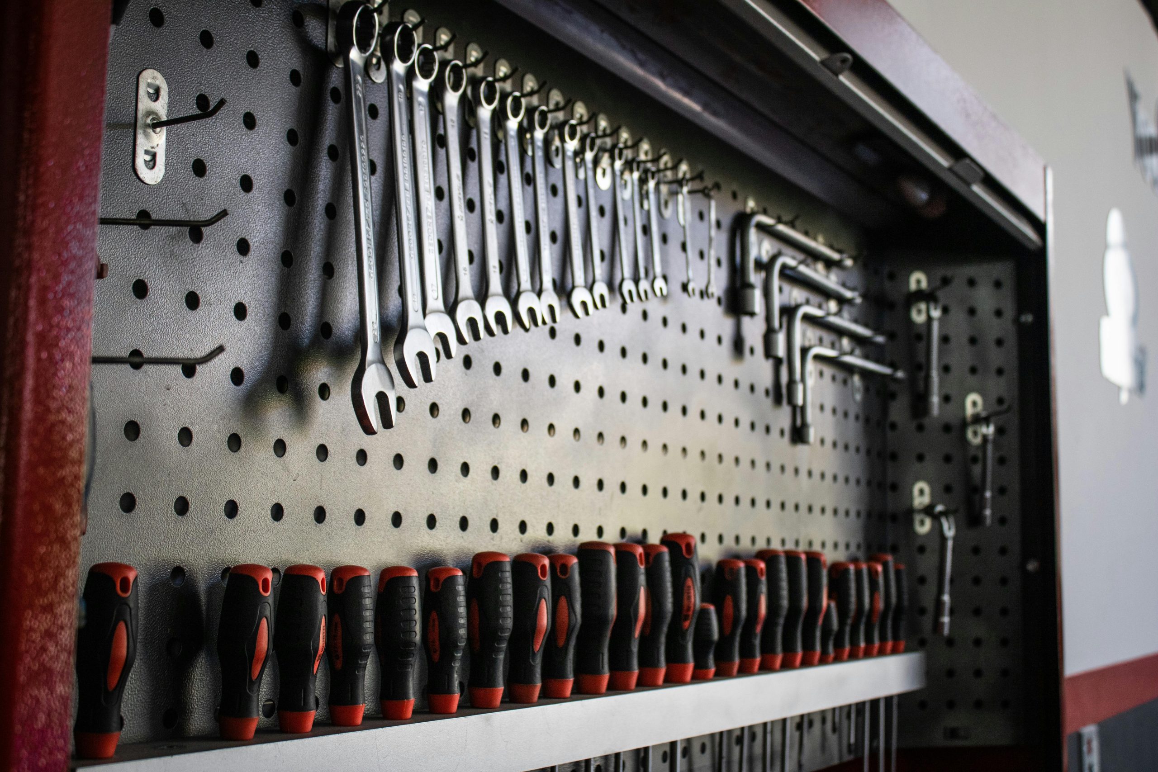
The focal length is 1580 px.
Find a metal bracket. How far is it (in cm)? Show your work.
Position in the image: (146, 129)
Endpoints: (148, 184), (152, 69)
Size in the image = √((152 − 148)² + (184 − 69)²) = 115 px
True size ≈ 6.5 cm
Depth = focal length × true size ÷ size in the image = 1580 × 6.5 ÷ 115 = 89.3 cm
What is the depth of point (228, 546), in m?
0.920
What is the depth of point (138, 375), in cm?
88.3
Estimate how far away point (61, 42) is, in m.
0.707
